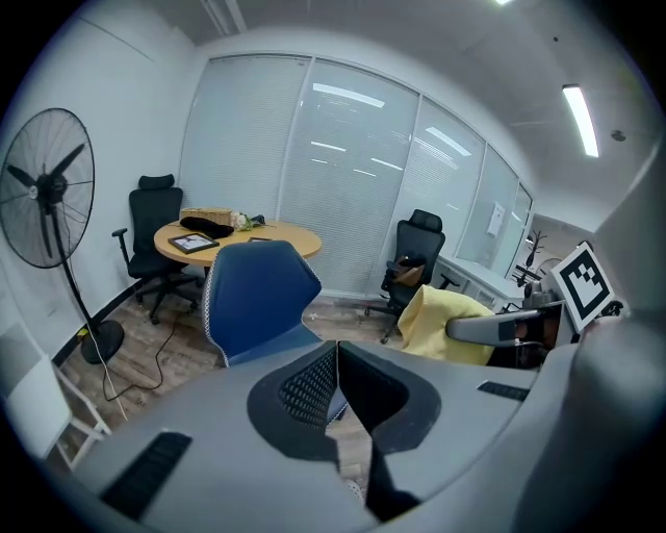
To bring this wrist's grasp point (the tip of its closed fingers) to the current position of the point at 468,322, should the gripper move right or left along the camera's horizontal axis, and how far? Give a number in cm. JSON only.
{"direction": "right", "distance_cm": 13.8}

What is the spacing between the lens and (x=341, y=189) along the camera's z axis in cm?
129.2

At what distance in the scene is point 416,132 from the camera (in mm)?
1136

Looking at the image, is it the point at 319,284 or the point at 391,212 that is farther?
the point at 391,212

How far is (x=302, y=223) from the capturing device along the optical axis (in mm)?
1364

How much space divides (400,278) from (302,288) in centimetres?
96.4

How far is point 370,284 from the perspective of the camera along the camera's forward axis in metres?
1.730

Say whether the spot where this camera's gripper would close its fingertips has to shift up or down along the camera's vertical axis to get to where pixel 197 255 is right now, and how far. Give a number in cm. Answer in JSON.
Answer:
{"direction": "up", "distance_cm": 8.9}

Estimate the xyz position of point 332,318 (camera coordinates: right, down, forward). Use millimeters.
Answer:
(-13, 483, 1400)

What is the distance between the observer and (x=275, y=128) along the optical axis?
3.316 feet

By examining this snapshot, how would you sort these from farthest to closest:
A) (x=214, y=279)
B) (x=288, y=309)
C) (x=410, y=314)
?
1. (x=288, y=309)
2. (x=214, y=279)
3. (x=410, y=314)

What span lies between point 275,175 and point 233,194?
40.8 cm

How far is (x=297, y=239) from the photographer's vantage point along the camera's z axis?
87.7cm

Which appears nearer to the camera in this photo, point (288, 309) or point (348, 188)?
point (288, 309)

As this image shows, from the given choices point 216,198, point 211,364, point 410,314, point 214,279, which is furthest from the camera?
point 216,198

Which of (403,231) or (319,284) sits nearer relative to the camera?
(319,284)

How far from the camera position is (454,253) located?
173.7cm

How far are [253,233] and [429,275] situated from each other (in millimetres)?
1537

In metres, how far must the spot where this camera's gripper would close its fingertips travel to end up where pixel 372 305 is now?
1.703

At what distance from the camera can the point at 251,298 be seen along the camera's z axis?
1.533 ft

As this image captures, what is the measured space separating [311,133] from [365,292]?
1.657 m

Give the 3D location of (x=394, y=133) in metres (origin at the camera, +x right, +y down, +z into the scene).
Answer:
(0.560, -1.214, 1.133)

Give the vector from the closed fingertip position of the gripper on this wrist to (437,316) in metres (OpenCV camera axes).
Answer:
(0.115, 0.007, 0.051)

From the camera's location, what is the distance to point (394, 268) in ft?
3.927

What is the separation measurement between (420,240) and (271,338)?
147.9 cm

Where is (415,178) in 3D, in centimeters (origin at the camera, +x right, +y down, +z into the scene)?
(80.2, -85.6, 131.8)

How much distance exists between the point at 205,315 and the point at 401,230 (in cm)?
153.4
